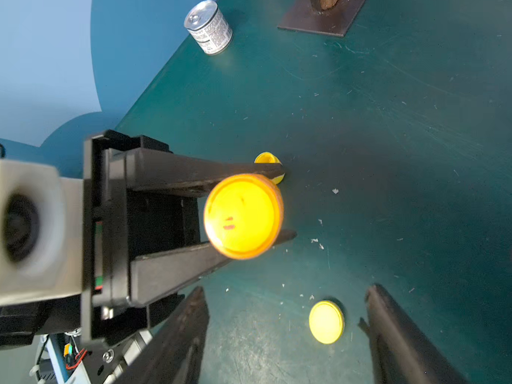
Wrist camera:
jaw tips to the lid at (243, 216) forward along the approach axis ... 2 centimeters
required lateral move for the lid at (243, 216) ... left
